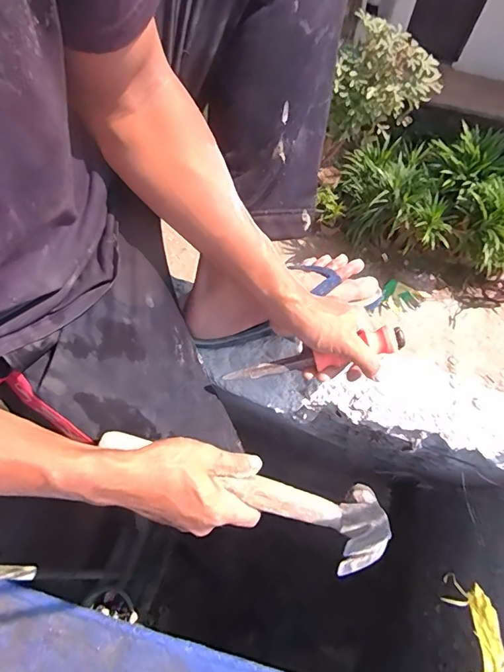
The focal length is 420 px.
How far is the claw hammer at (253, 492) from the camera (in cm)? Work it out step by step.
Opposite edges: (110, 431), (365, 568)
Real size across the line of sight: about 27.4 cm
Size in pixels = sqrt((365 - 110)^2 + (568 - 431)^2) = 289 px
Distance from the camera = focal length * real size / size in pixels = 420 * 27.4 / 289 = 39.8 cm
